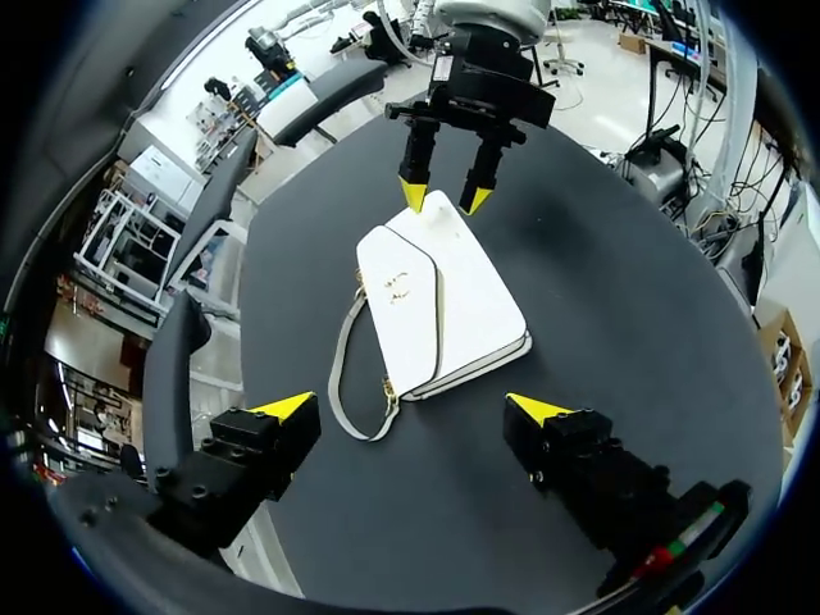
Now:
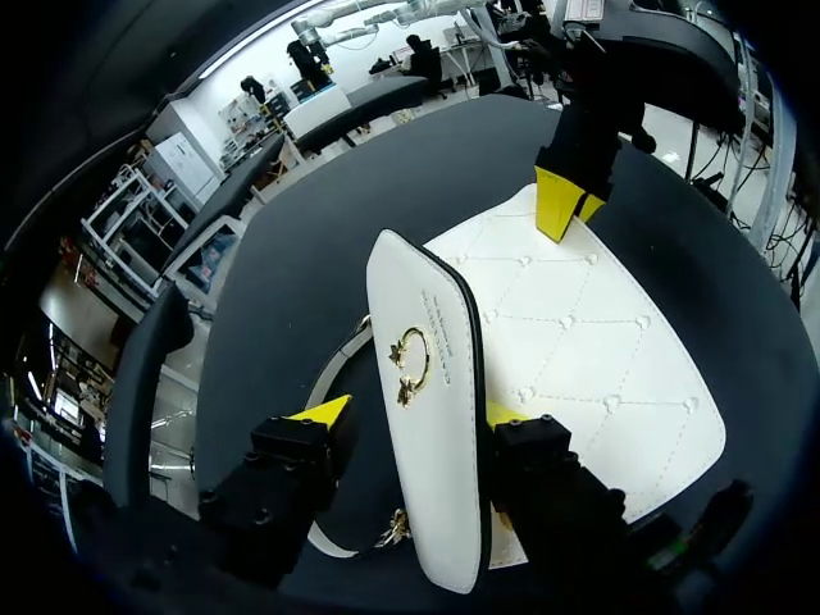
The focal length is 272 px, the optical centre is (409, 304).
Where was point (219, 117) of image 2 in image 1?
[187, 121]
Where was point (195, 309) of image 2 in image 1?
[206, 309]
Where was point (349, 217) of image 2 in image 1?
[334, 218]
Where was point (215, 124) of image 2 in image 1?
[185, 130]
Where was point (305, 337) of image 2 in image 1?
[318, 310]
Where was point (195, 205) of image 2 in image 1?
[180, 212]
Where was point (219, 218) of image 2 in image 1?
[213, 224]
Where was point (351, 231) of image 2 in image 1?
[337, 230]
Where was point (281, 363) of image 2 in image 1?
[305, 330]
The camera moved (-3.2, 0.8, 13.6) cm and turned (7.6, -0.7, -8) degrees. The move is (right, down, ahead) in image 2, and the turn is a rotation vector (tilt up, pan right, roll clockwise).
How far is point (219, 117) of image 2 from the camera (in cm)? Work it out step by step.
Match in image 1: (187, 121)
Lens distortion: too large to triangulate
Estimated depth ≈ 322.1 cm
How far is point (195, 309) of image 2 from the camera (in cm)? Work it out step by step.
Match in image 1: (206, 309)
Lens distortion: too large to triangulate
Estimated depth ≈ 83.7 cm
